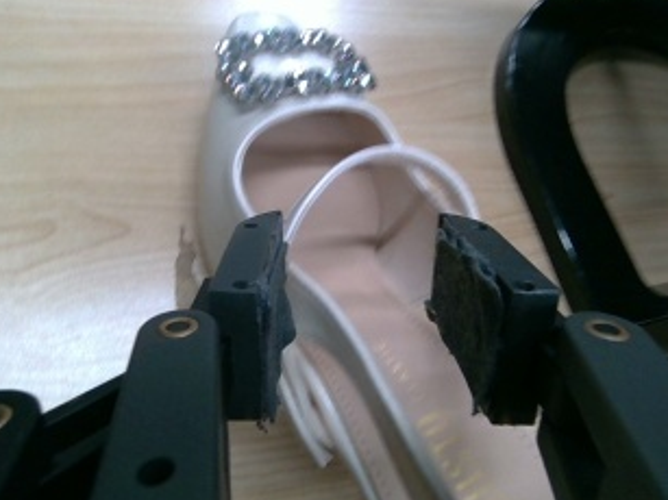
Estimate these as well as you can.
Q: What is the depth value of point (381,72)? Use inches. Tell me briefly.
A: From the lens, point (381,72) is about 9.7 in away.
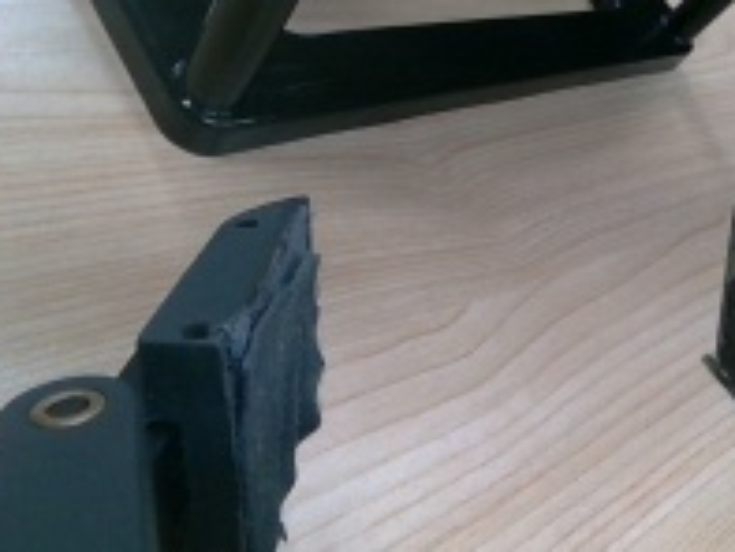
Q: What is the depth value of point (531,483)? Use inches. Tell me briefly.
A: From the lens, point (531,483) is about 8.4 in away.
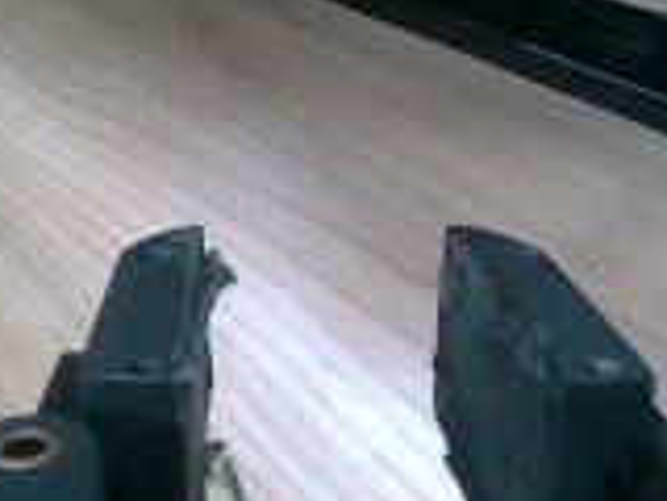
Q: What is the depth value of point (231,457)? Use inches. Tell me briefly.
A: From the lens, point (231,457) is about 9.1 in away.
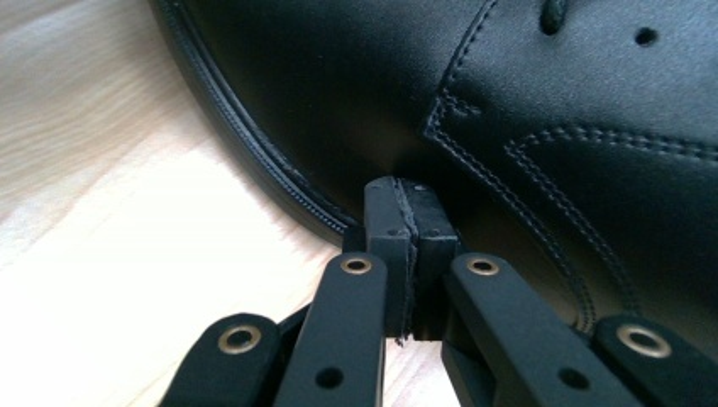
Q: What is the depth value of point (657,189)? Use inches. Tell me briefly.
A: From the lens, point (657,189) is about 3.0 in away.
